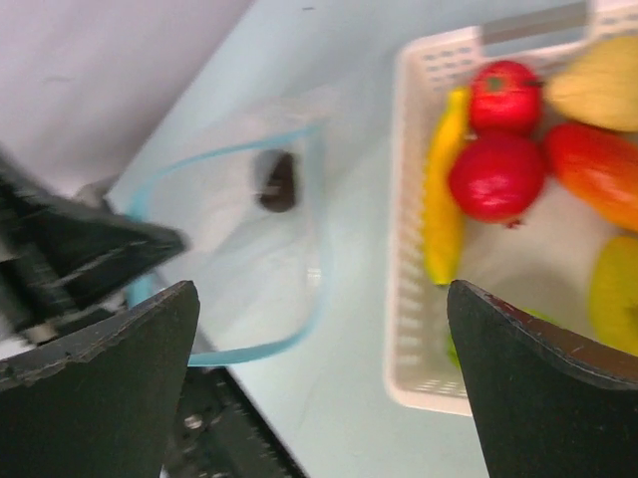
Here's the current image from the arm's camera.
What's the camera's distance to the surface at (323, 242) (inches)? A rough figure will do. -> about 18 in
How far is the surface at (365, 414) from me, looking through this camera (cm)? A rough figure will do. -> about 39 cm
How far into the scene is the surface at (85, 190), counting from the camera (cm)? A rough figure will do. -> about 64 cm
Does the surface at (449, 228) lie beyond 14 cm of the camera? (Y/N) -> Y
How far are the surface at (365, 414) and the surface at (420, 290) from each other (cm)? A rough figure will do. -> about 13 cm
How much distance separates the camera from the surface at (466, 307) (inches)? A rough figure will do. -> about 5 in
